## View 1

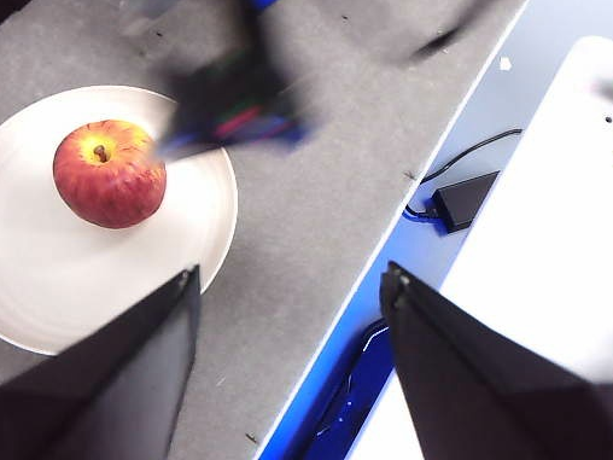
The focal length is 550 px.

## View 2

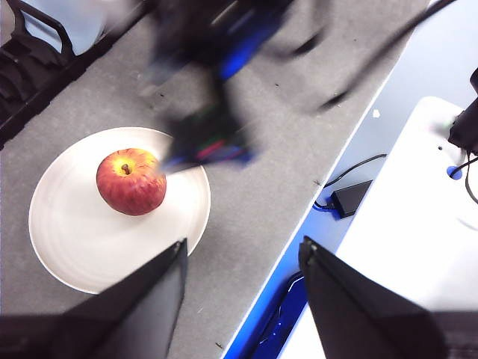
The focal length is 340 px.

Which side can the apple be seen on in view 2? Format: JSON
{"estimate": "left"}

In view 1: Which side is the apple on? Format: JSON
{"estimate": "left"}

